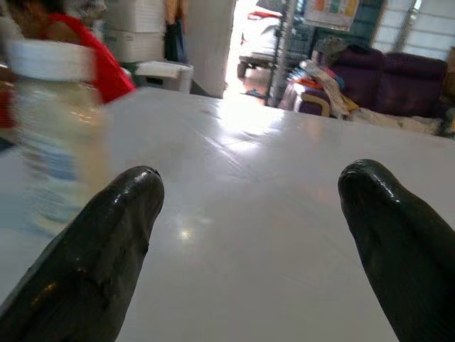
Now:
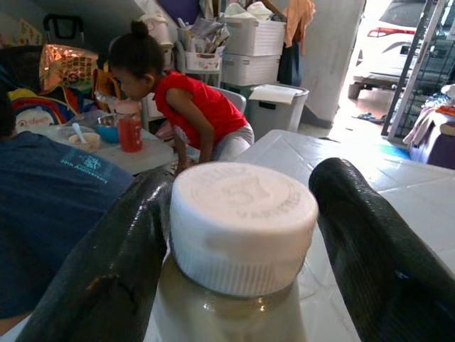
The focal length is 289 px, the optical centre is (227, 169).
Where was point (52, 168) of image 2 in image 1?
out of view
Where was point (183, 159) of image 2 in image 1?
hidden
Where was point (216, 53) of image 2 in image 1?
[94, 27]
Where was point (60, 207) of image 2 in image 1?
out of view
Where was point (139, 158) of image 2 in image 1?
hidden
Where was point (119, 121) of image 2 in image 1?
out of view
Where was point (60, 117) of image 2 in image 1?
out of view
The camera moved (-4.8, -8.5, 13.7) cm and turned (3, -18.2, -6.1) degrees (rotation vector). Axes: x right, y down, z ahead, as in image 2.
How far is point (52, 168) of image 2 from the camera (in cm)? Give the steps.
In image 1: out of view, so can't triangulate
Depth ~ 52.2 cm
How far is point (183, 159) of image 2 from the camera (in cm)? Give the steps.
In image 1: hidden, so can't triangulate
Depth ~ 119.6 cm
